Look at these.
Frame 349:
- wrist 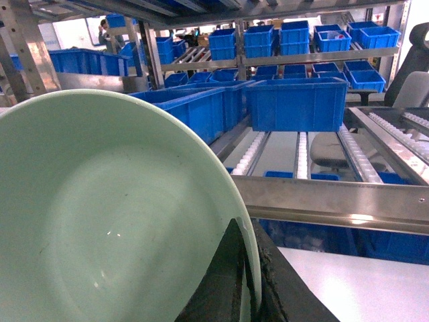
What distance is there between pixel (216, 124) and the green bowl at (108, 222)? 0.858 m.
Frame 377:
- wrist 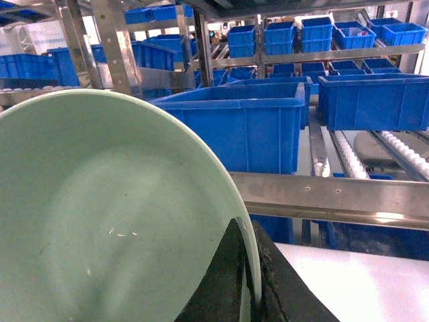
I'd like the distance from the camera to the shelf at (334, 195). 0.537 m.
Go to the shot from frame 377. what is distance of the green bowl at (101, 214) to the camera 0.126 m.
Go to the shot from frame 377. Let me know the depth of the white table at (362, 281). 0.547 m.
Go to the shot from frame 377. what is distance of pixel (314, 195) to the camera 0.542 m.
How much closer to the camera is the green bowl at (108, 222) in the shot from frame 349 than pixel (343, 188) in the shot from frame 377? 0.401 m.
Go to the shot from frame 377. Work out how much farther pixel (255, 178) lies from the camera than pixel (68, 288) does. 0.438 m.
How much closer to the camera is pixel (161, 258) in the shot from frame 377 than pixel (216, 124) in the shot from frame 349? 0.845 m.
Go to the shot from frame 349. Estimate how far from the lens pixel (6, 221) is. 0.115 m.
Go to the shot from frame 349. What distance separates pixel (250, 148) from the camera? 0.890 m.
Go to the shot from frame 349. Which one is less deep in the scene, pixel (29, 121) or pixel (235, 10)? Pixel (29, 121).
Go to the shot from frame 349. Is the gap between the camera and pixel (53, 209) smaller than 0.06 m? No.
